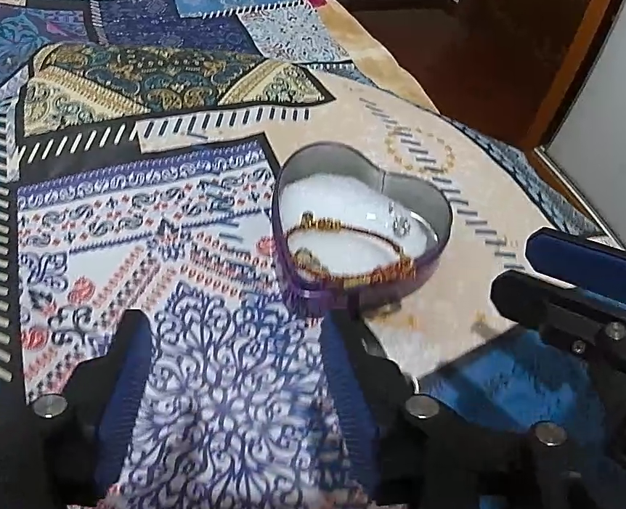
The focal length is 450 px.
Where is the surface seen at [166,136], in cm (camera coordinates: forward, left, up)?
(27.7, 9.6, 7.8)

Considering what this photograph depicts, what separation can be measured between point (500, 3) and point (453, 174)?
1.913 meters

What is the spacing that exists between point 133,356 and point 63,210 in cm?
17.8

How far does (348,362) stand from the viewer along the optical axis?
9.9cm

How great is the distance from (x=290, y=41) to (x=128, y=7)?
24.4 centimetres

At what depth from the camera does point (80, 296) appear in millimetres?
212

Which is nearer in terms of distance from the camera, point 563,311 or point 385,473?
point 385,473

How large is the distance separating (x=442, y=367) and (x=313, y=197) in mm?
119

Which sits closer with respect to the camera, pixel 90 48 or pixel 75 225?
pixel 75 225

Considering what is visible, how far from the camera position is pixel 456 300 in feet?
0.780

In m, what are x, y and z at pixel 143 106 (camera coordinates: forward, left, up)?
(0.281, 0.116, 0.102)

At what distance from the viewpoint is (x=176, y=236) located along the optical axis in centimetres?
24.6

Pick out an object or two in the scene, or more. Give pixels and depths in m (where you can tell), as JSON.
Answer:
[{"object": "patterned bedspread", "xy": [163, 249], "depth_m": 0.239}, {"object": "red-and-gold beaded bracelet", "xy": [352, 274]}, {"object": "purple heart-shaped tin", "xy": [437, 225], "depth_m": 0.237}]

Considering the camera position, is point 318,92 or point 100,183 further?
point 318,92

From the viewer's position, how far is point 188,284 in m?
0.231

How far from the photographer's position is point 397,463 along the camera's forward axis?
73 mm

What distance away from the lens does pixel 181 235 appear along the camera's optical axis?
0.247 metres

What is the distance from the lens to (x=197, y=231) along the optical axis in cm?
25.2
